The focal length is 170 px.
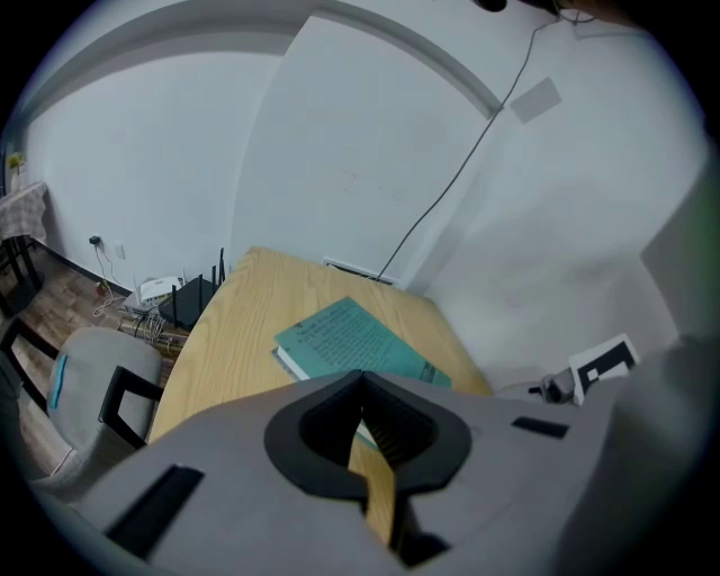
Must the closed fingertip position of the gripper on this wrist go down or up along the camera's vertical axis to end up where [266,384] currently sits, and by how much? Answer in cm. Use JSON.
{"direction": "down", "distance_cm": 6.4}

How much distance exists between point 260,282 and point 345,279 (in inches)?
8.61

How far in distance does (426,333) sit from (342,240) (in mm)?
403

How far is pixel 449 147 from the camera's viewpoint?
430 mm

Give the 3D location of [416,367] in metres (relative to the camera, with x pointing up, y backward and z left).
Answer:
(-0.133, -0.257, -0.093)

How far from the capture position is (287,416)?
0.051 meters

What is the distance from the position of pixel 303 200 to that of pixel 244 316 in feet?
1.316

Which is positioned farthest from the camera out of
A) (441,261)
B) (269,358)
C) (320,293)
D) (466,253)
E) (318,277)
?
(441,261)

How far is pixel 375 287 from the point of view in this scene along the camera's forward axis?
0.496 metres

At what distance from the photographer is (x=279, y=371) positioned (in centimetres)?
19.2

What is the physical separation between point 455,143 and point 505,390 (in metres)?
0.756

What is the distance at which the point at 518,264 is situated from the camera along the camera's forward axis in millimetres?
370

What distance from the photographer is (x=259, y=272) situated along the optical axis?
0.318 metres

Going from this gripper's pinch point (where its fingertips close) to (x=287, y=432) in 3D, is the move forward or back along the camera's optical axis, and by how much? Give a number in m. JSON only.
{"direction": "back", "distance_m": 0.067}

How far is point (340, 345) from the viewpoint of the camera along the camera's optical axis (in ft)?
0.742

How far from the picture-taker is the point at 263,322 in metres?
0.238

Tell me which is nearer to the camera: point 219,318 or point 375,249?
point 219,318

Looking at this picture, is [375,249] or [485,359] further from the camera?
[375,249]

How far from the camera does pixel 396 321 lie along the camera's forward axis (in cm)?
40.5

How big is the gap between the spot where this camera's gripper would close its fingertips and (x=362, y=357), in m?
0.127

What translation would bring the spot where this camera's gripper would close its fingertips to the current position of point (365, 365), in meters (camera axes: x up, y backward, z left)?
(-0.054, -0.109, 0.001)

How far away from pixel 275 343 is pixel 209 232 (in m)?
0.634

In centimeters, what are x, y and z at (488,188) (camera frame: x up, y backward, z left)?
(35.2, -47.2, -46.1)

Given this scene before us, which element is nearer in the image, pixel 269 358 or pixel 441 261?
pixel 269 358

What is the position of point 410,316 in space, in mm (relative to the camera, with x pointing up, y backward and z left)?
(-83, -456, -139)

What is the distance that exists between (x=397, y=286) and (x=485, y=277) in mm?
352

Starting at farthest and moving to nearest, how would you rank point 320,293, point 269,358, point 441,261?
point 441,261
point 320,293
point 269,358
